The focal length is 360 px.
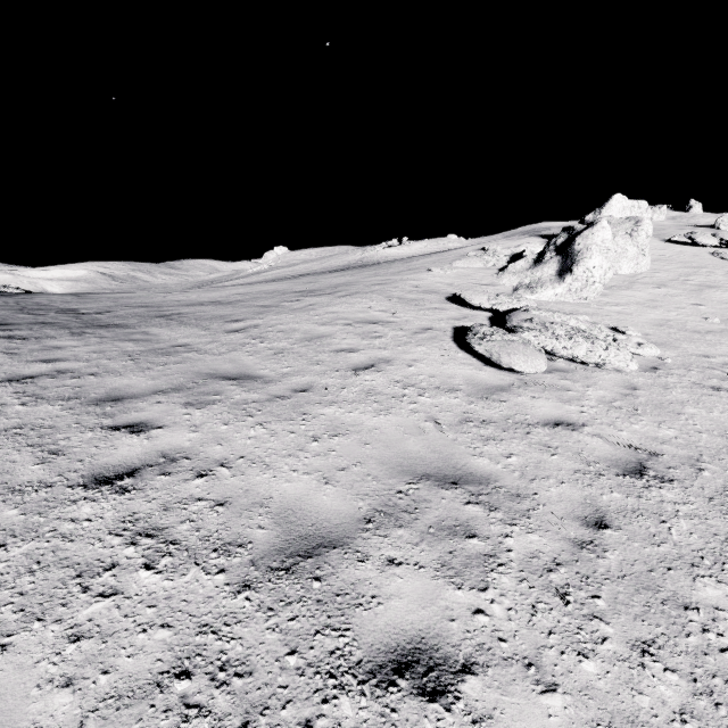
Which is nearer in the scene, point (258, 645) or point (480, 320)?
point (258, 645)

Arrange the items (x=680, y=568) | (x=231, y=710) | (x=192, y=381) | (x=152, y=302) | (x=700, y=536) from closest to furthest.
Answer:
1. (x=231, y=710)
2. (x=680, y=568)
3. (x=700, y=536)
4. (x=192, y=381)
5. (x=152, y=302)

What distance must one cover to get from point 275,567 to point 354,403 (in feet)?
9.43

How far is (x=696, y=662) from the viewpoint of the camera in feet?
7.84

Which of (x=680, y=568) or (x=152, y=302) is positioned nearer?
(x=680, y=568)

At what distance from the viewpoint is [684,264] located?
1516cm

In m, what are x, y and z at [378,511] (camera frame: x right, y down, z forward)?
(0.14, 1.41, 3.47)

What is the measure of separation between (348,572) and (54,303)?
785 inches

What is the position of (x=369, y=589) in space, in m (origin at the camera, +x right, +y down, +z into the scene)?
(0.04, 1.69, 2.73)

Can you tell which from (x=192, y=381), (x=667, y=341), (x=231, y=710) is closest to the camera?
(x=231, y=710)

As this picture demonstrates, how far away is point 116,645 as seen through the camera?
229 cm

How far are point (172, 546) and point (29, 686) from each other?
1.03 meters

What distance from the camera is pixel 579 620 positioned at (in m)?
2.60

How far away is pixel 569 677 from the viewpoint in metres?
2.27

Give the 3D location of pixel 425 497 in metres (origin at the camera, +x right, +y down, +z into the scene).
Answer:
(0.63, 1.35, 3.68)

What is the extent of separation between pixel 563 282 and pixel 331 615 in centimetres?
1233

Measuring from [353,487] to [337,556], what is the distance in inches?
33.3

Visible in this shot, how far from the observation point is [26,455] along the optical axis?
401 centimetres

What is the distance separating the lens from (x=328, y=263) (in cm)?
5022

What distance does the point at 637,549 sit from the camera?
127 inches

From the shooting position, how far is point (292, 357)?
735 centimetres

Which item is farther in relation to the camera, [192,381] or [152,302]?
[152,302]

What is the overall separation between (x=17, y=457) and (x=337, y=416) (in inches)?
141
